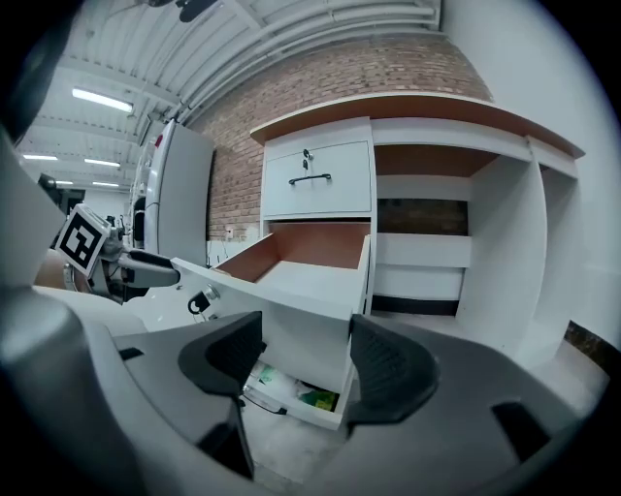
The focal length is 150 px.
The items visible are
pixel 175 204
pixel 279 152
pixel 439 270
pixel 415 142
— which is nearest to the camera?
pixel 415 142

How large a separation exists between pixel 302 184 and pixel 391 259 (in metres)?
0.550

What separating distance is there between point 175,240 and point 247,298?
5.054 feet

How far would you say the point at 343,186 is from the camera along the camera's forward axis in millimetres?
327

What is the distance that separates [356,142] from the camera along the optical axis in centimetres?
30.6

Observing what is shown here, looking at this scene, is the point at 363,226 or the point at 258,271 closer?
the point at 363,226

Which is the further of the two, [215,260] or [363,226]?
[215,260]

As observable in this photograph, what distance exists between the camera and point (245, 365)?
65mm

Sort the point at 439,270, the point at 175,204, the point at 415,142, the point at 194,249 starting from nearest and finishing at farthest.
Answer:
the point at 415,142 < the point at 439,270 < the point at 175,204 < the point at 194,249

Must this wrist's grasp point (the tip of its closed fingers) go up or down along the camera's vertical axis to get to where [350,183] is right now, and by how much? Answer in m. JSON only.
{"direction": "up", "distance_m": 0.191}

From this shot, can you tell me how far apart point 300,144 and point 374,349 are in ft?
1.492

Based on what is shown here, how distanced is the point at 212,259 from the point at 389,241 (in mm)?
1596

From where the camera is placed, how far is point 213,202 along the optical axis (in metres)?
1.401

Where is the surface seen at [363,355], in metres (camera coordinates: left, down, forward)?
(-0.031, 0.063, 0.068)

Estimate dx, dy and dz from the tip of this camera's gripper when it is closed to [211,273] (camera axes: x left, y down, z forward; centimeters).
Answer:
(8.5, -2.4, 1.6)

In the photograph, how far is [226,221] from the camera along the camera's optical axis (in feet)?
4.301

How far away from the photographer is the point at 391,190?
644mm

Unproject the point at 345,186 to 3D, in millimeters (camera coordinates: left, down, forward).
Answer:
(-88, -132, 324)

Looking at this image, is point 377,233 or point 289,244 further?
point 377,233

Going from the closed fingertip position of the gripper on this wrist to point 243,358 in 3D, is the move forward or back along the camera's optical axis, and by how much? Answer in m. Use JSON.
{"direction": "back", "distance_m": 0.043}

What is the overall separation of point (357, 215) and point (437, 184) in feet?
1.977

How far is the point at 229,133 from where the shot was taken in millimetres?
1298

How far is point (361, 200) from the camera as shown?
31.1 cm

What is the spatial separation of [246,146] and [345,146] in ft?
4.225

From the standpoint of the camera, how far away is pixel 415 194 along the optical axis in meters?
0.596

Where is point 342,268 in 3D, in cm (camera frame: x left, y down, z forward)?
(-9.3, 7.2, 39.3)

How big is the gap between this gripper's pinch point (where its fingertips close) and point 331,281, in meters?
0.261
